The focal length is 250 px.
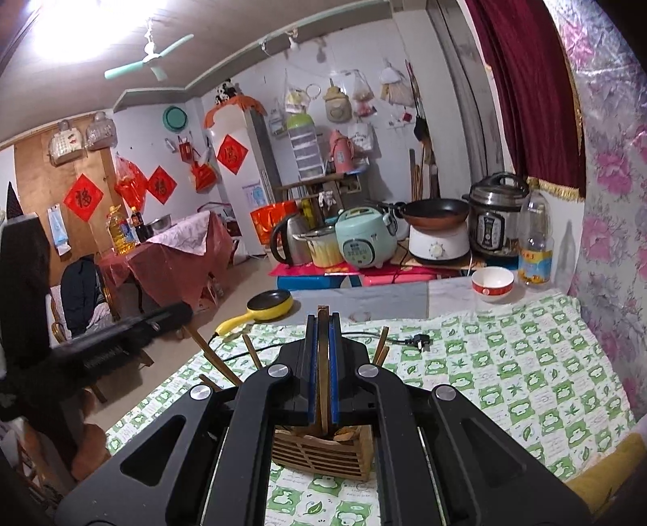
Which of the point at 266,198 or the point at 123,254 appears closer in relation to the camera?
the point at 123,254

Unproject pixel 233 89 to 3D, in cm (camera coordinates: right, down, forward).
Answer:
(-95.1, -177.5, 205.0)

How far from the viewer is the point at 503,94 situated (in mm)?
582

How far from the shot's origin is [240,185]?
7.992 feet

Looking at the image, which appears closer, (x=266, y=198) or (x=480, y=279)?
(x=480, y=279)

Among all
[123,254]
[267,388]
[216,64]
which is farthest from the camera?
[216,64]

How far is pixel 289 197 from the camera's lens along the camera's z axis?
8.031ft

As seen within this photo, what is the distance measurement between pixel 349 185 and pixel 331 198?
0.210m

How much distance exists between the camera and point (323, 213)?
6.832 ft

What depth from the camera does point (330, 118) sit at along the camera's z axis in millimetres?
2106

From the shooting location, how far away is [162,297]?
1.388 meters

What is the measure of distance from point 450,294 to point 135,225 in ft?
5.778

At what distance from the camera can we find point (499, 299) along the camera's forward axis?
1.624 feet

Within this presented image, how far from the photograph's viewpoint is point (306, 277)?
1.014 m

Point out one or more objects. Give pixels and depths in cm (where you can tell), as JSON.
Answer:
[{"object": "red-and-white bowl", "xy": [492, 283], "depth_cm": 52.3}, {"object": "ceiling fan", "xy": [150, 61]}, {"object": "yellow stuffed toy", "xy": [603, 478]}, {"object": "black plug", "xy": [421, 343], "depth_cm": 45.3}, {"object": "chopstick", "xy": [322, 364]}]

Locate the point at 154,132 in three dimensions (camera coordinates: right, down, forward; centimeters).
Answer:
(-191.0, -142.5, 206.5)

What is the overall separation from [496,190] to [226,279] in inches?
96.63

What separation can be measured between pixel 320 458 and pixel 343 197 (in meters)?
2.070
